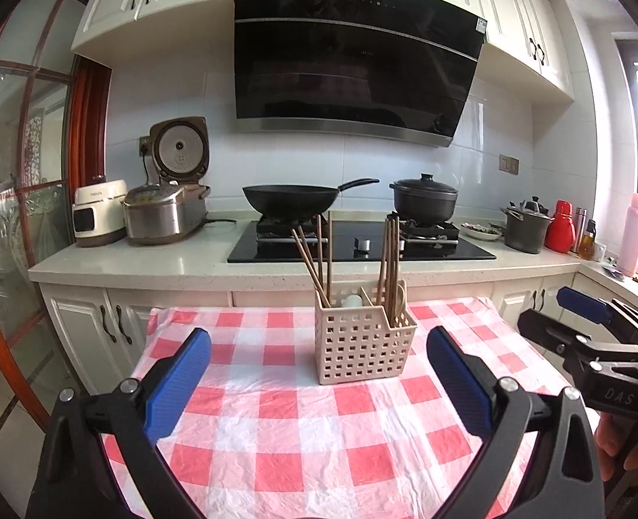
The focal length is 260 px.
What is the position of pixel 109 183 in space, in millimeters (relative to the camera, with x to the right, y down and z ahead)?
(-746, -269, 688)

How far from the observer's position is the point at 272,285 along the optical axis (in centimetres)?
56.2

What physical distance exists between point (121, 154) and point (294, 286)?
3.619 ft

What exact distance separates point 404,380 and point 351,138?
3.149 ft

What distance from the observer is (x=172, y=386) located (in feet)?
0.256

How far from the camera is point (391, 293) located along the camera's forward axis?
1.331 ft

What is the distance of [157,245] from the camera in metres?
0.722

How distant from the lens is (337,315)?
0.334 meters

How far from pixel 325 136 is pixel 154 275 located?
0.844 meters

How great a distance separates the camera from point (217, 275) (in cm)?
54.2

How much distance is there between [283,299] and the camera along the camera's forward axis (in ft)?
1.961

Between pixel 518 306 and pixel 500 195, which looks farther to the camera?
pixel 500 195

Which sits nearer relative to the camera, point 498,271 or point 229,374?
point 229,374

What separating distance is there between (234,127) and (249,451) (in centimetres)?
108.6

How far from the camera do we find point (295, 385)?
15.01 inches

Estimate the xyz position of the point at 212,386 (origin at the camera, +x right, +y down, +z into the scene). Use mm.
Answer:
(-169, 203, 360)

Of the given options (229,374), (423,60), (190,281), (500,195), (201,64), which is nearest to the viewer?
(229,374)

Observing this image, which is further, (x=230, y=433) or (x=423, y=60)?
(x=423, y=60)

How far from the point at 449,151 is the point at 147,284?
1.321 metres

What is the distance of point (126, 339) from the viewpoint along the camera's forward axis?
595mm

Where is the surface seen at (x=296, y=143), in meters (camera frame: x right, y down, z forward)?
(-0.093, -0.478, 1.012)

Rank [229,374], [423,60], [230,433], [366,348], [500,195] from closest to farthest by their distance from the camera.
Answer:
1. [230,433]
2. [366,348]
3. [229,374]
4. [423,60]
5. [500,195]

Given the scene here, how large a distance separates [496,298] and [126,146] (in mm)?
1625
